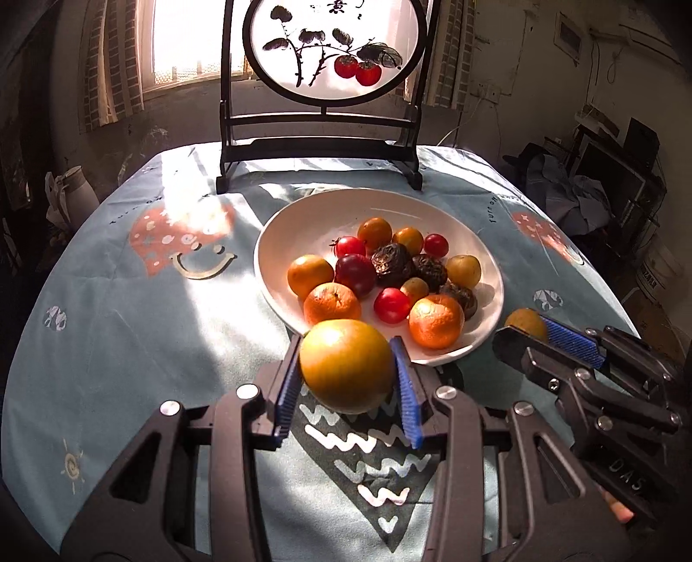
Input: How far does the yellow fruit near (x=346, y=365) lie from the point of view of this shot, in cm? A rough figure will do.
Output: 9
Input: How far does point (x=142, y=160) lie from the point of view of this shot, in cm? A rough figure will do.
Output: 73
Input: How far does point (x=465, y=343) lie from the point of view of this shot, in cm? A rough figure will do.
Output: 20
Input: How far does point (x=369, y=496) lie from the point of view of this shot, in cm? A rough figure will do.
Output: 13
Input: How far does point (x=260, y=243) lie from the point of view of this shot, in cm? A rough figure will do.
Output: 25
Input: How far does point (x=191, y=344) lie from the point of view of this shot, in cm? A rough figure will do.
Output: 19
